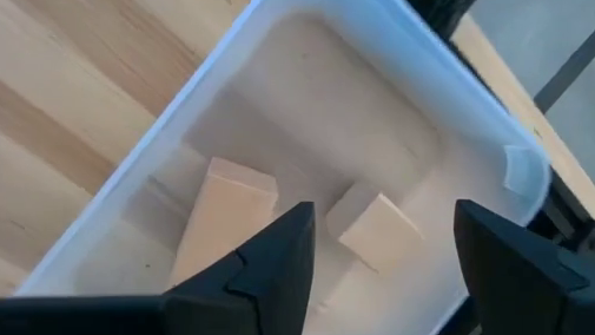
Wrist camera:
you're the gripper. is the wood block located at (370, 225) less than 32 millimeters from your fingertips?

No.

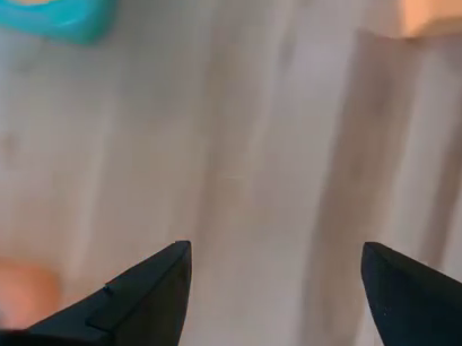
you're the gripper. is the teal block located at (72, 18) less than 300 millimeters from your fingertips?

Yes.

